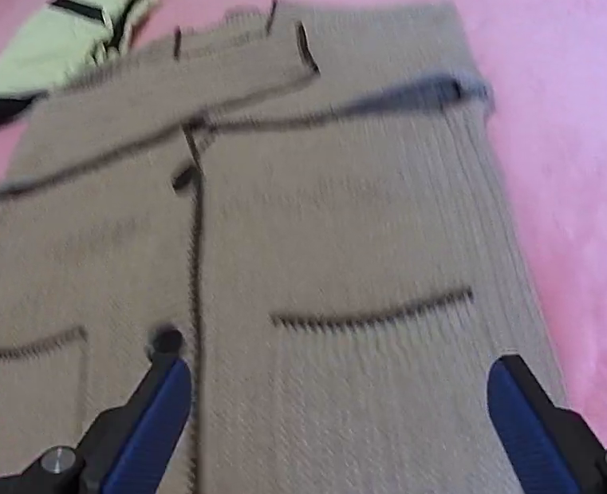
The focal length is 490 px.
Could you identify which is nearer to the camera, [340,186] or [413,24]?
[340,186]

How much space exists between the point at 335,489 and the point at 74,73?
1.949 ft

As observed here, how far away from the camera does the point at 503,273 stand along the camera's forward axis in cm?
30.0

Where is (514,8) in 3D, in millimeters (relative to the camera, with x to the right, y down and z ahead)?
(243, -278, 480)

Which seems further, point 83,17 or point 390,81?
point 83,17

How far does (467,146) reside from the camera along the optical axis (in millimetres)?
368

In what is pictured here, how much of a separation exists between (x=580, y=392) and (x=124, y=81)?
580mm

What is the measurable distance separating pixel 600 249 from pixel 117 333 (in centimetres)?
35.4

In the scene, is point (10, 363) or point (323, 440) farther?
point (10, 363)

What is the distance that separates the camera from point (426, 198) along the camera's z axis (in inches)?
13.77

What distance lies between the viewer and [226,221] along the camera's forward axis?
381 millimetres

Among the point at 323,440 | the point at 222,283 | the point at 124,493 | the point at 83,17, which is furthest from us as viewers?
the point at 83,17

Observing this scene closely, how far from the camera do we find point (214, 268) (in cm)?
35.6

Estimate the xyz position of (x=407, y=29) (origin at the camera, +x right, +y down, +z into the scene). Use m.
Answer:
(0.110, -0.236, 0.483)

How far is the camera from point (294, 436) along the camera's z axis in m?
0.273

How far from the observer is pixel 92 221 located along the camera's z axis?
16.64 inches

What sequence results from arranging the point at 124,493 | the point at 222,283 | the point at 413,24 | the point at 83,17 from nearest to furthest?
1. the point at 124,493
2. the point at 222,283
3. the point at 413,24
4. the point at 83,17

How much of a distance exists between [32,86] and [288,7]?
379mm

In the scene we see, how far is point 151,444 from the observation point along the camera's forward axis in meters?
0.089

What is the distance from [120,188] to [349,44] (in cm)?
28.0

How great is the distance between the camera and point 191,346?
32.1cm

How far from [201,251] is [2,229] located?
0.262 metres

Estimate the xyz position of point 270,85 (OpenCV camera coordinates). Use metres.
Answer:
(-0.035, -0.164, 0.478)
